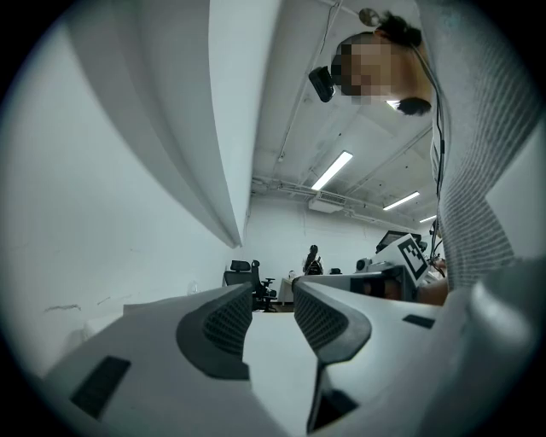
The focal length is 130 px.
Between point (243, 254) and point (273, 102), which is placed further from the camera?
point (243, 254)

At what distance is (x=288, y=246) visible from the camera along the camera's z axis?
349.3cm

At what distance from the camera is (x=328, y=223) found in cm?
389.9

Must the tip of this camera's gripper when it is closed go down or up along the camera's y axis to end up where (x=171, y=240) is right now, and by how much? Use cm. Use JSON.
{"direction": "down", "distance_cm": 3.5}

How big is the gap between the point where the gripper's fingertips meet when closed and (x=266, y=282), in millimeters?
2956

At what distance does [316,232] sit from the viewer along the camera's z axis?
3.729m

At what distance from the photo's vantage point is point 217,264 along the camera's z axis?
1.374 m

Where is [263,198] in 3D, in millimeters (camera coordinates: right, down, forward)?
(-339, -621, 3976)

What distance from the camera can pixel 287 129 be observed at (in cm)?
181.4

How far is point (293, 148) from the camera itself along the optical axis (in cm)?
240.1

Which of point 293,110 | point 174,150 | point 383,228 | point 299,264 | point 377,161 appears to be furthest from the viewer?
point 383,228

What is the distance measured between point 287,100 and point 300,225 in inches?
120.46

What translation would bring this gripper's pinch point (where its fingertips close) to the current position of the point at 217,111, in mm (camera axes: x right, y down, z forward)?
(-156, -336, 155)

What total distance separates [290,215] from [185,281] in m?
3.447

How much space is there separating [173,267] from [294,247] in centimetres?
325.9

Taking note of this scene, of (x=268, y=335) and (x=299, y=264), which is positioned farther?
(x=299, y=264)

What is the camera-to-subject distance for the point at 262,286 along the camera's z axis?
2.598 metres

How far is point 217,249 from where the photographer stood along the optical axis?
1.294 m

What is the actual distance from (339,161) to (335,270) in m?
2.741

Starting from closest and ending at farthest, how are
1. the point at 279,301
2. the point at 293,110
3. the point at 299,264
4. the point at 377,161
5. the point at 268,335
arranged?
the point at 268,335 → the point at 293,110 → the point at 377,161 → the point at 279,301 → the point at 299,264

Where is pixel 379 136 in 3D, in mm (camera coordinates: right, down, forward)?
(1931, -1495, 1726)

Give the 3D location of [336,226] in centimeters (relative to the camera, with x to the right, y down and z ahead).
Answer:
(200.8, 27.0, 388.2)

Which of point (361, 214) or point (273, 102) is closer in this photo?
point (273, 102)

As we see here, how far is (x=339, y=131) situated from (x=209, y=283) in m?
2.919

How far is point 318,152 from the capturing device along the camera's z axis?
7.811 feet

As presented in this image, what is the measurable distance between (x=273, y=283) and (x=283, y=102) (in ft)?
12.310

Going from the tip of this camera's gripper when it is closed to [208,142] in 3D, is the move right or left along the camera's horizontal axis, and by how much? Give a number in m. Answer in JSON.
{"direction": "left", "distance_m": 0.216}
